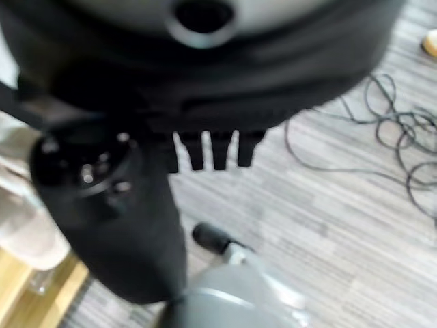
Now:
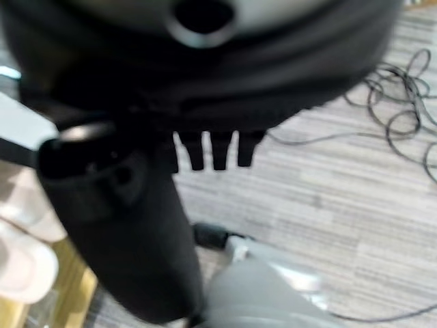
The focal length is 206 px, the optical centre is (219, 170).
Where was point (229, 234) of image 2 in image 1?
[230, 241]
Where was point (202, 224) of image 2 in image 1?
[207, 225]
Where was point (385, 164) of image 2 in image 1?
[398, 210]
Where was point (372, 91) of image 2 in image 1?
[404, 134]
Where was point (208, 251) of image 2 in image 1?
[206, 252]
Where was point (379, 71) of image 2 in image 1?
[416, 117]
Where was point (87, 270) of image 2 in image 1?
hidden
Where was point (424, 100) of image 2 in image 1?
out of view
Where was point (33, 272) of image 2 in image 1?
[51, 244]
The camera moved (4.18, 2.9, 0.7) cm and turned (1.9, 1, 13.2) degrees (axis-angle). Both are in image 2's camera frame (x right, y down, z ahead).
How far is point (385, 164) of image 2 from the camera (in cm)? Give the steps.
Match in image 1: (398, 210)
Lens distortion: small
With the camera's turn undone = (398, 210) rotated by (-1.9, -1, -13.2) degrees = (398, 175)
Disparity in x = 398 - 385 = 13 px
Pixels from centre = 398 - 219 = 179 px
Depth = (focal length * move right - pixels from centre * move ahead) / disparity = (206 * 4.18 - 179 * 0.7) / 13 = (861.08 - 125.3) / 13 = 735.78 / 13 = 56.6 cm
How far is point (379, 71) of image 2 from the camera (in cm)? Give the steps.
Match in image 1: (416, 117)
Lens distortion: small
With the camera's turn undone = (416, 117) rotated by (-1.9, -1, -13.2) degrees = (391, 83)
Disparity in x = 391 - 379 = 12 px
Pixels from centre = 391 - 219 = 172 px
Depth = (focal length * move right - pixels from centre * move ahead) / disparity = (206 * 4.18 - 172 * 0.7) / 12 = (861.08 - 120.4) / 12 = 740.68 / 12 = 61.7 cm
